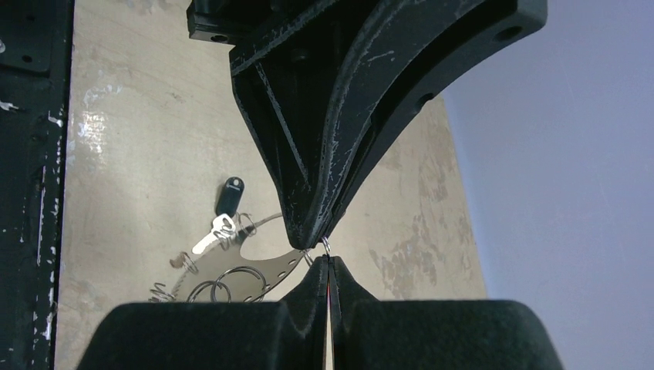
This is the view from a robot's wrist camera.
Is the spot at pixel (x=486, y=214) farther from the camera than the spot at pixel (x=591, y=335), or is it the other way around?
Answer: the spot at pixel (x=486, y=214)
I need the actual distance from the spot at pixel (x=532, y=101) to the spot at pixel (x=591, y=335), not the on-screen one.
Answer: 18 in
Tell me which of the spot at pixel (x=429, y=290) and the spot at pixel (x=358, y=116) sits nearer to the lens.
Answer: the spot at pixel (x=358, y=116)
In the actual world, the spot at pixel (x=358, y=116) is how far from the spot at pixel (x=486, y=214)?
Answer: 29 in
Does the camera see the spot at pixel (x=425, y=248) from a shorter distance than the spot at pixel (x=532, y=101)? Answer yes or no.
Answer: yes
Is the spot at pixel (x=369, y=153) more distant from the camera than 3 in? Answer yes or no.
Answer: yes
